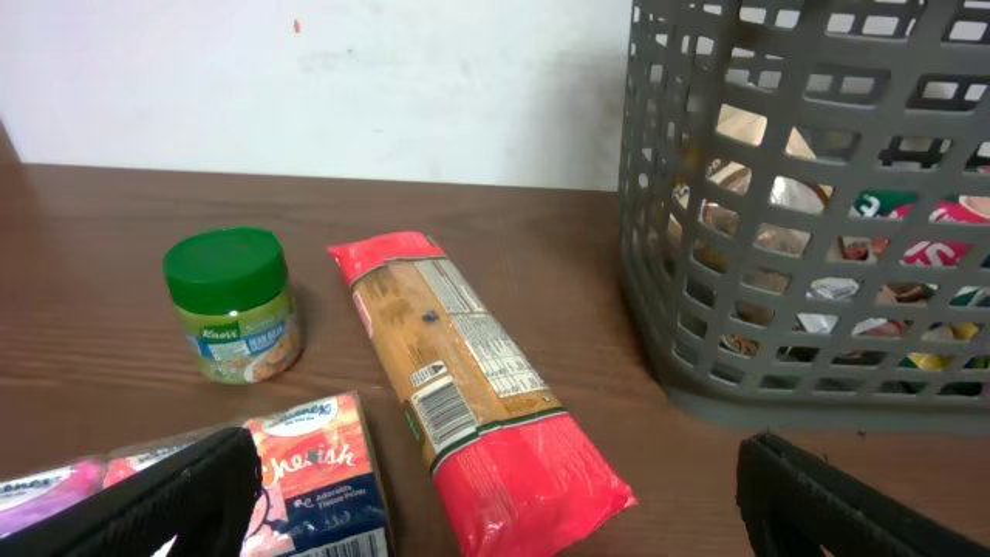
Q1. Relative to my gripper, is the jar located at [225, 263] on the left or the right? Tell me briefly.
A1. My answer: left.

Q2. Along the gripper's forward direction, how far do the fingertips have left to the long multicoloured tissue pack located at [320, 511]? Tell me briefly.
A2. Roughly 6.8 centimeters ahead of the tips.

Q3. Camera distance of the red pasta packet located at [531, 486]? Tell me briefly.
A3. It's about 23.9 centimeters away.

Q4. does the container located at [902, 124] fall within 39 centimeters of gripper tips
(Y/N)
A4. Y

Q5. In the left-right direction, how far is the long multicoloured tissue pack located at [320, 511] from the fingers? Tell me briefly.
A5. 7.1 centimeters to the left.

Q6. Could you work out how far sideways the hand needs to shift to line up with the red pasta packet located at [531, 486]? Tell me briefly.
A6. 1.6 centimeters to the right or so.

Q7. Is it an upward or downward move in the gripper's image to point at the long multicoloured tissue pack located at [320, 511]? Tell me briefly.
A7. Needs to go down.

